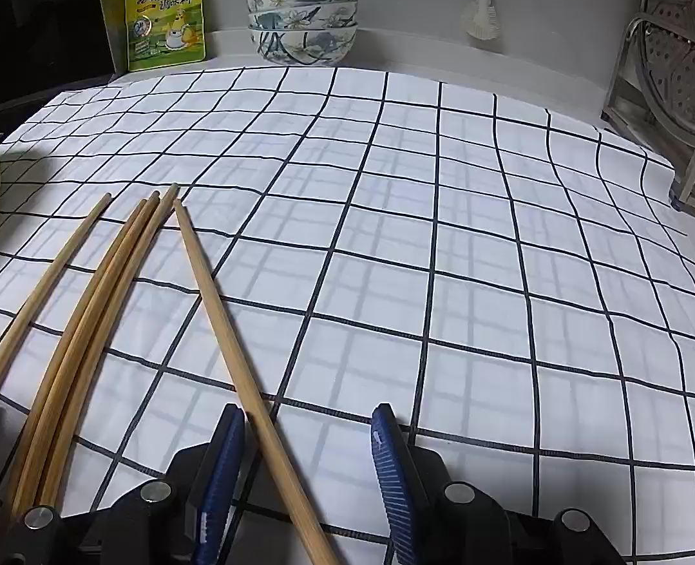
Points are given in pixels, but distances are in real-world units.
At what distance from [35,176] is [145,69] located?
306 millimetres

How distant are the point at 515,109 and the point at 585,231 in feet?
0.449

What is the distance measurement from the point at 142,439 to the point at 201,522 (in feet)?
0.216

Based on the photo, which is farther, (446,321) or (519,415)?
(446,321)

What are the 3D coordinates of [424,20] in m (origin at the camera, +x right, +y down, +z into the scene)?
(0.104, -0.331, 0.412)

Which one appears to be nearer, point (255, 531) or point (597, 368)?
point (255, 531)

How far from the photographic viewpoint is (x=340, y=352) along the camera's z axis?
0.481 feet

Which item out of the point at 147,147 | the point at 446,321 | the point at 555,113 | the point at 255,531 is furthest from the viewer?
the point at 555,113

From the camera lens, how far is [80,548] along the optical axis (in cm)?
5.2

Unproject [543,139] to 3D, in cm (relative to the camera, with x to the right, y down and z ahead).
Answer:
(16.5, -12.2, 28.8)

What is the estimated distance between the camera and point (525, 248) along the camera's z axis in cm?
19.9

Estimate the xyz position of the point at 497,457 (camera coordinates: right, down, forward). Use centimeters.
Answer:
(5.3, 5.8, 11.9)

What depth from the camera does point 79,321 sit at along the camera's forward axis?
14.1cm

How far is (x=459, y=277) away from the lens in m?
0.178

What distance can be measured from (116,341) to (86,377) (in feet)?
0.070

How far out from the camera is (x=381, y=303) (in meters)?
0.164

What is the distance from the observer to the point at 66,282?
0.536ft

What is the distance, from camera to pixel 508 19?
0.384 meters

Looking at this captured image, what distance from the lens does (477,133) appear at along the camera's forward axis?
294 mm

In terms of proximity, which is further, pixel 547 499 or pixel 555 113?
pixel 555 113

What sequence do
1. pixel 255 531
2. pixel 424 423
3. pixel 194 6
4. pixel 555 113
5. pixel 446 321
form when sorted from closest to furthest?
pixel 255 531 → pixel 424 423 → pixel 446 321 → pixel 555 113 → pixel 194 6

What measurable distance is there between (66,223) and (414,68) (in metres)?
0.419

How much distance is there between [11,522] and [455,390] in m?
0.168
